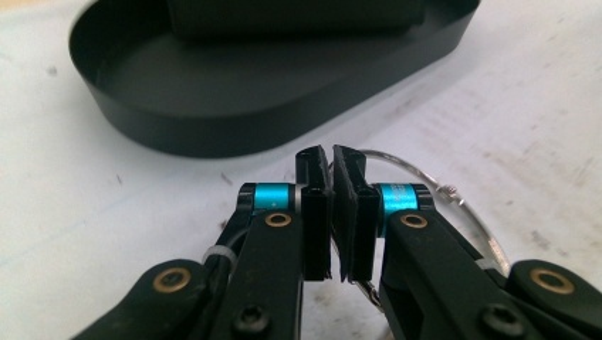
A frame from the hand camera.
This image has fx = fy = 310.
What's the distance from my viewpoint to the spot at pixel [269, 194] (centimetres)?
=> 8.6 cm from the camera.
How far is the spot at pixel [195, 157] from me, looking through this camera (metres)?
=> About 0.156 m.
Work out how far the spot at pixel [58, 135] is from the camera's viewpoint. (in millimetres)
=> Somewhere near 161 mm.
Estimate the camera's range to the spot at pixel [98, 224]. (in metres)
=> 0.133 m from the camera.
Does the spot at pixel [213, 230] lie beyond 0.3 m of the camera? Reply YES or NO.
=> NO
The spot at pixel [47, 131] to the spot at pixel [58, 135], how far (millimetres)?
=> Just about 7 mm.
